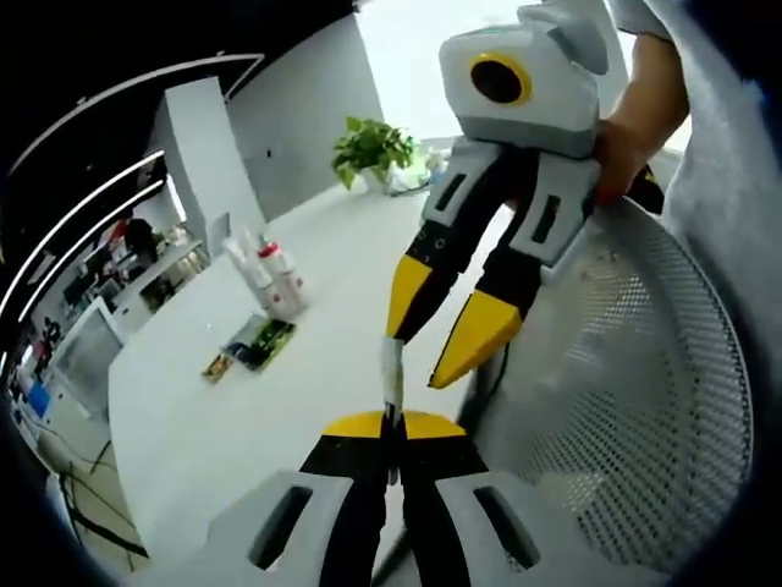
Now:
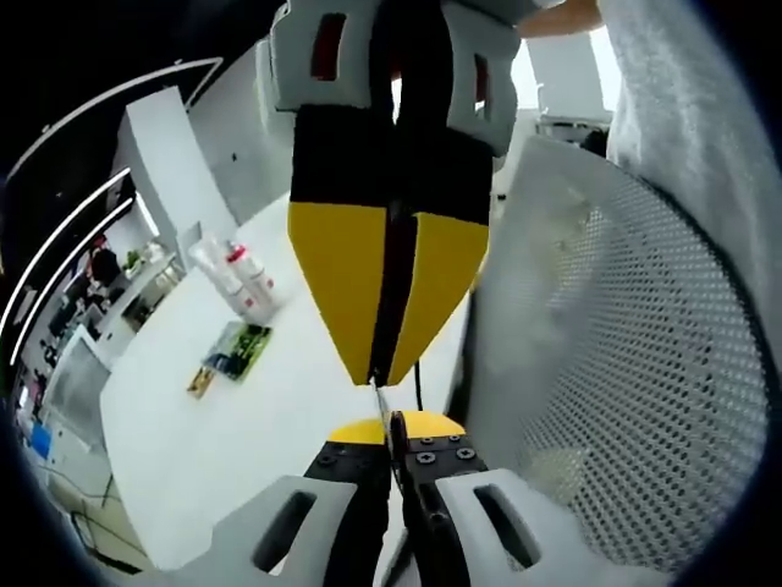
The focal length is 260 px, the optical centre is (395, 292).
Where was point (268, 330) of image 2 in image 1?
[291, 327]
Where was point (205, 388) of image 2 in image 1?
[222, 374]
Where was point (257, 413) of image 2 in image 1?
[272, 406]
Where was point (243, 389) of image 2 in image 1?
[261, 381]
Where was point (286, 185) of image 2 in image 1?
[318, 187]
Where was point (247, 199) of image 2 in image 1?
[277, 197]
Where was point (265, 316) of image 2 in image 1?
[291, 313]
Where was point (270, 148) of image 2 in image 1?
[306, 149]
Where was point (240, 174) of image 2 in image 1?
[272, 170]
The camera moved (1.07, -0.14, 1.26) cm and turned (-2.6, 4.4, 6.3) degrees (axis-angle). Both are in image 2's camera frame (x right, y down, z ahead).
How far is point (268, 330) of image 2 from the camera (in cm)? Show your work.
In image 1: (291, 327)
Lens distortion: too large to triangulate
Depth by eye ≈ 39.8 cm
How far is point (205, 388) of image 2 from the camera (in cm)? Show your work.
In image 1: (222, 374)
Lens distortion: too large to triangulate
Depth by eye ≈ 33.4 cm
